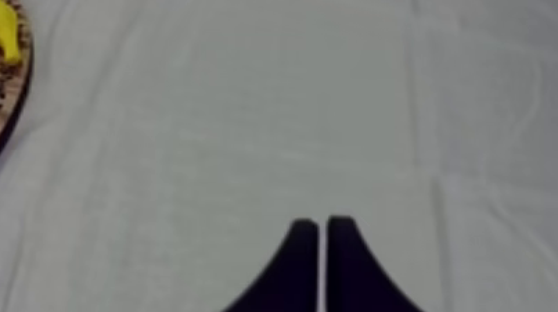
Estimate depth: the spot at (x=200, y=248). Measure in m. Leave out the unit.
0.292

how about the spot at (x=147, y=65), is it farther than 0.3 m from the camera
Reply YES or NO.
YES

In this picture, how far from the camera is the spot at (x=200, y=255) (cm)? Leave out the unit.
28.9

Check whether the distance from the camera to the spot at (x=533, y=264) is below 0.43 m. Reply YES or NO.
YES

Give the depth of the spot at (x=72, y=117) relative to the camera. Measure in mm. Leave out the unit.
340

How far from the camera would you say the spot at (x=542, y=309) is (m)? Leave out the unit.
0.289

